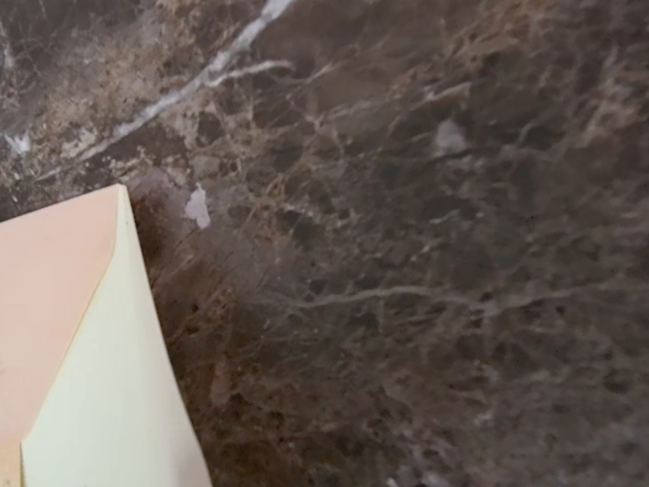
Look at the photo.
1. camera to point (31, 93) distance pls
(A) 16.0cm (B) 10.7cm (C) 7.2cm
A
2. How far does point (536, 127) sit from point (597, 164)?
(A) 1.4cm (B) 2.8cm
A
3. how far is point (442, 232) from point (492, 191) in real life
1.4cm
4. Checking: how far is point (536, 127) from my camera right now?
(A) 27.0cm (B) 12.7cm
B
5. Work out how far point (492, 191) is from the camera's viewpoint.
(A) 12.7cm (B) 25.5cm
A
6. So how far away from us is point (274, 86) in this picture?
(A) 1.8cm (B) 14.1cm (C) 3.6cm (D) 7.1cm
B
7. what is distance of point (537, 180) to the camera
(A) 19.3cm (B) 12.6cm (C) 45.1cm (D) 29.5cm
B
